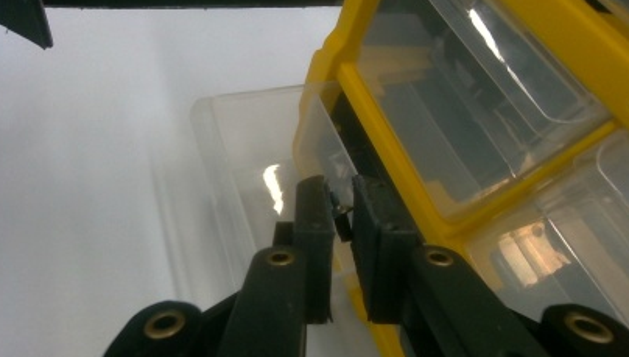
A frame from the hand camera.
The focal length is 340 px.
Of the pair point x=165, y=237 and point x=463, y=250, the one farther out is point x=165, y=237.
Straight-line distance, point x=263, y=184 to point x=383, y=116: 126 mm.
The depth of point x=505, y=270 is 144 mm.
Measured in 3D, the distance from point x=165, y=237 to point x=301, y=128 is 127 mm.
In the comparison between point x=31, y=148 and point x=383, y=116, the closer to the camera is point x=383, y=116.
